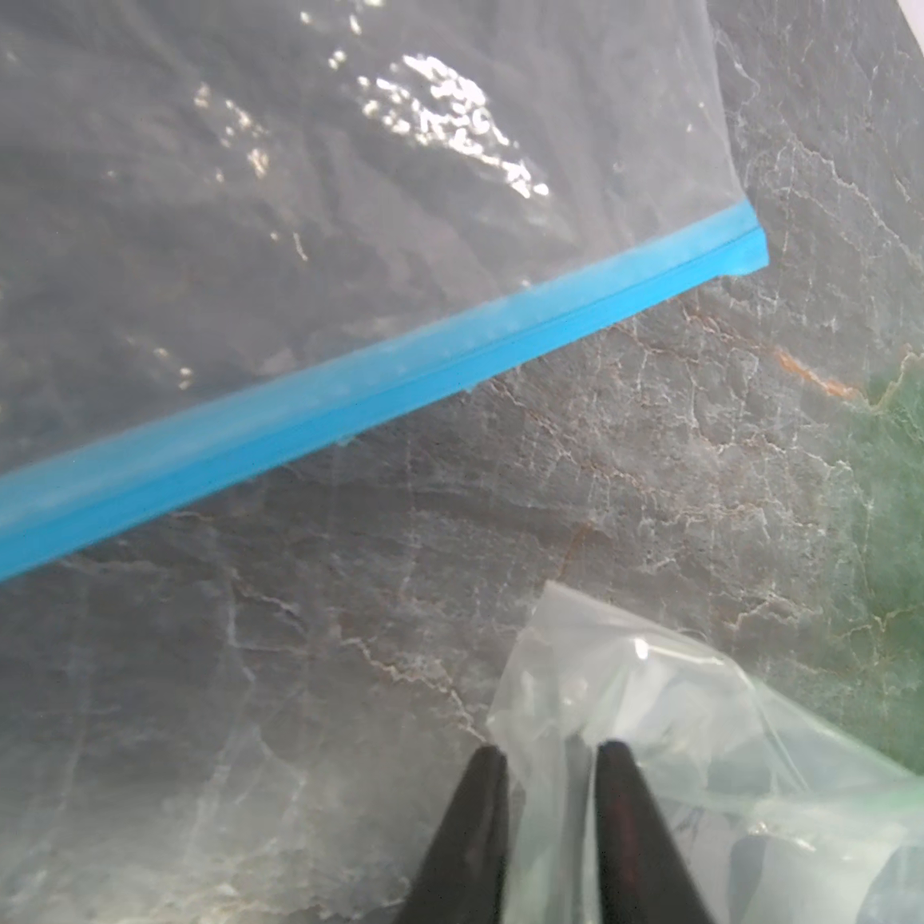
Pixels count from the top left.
By how much, and which way, is the blue zip strip at <82, 510> off to the side of the gripper? (Unit: centimetres)
left: 6.2
Could you estimate how far the blue zip strip at <82, 510> is from the camera? (Unit: centimetres) Number only.
7.3
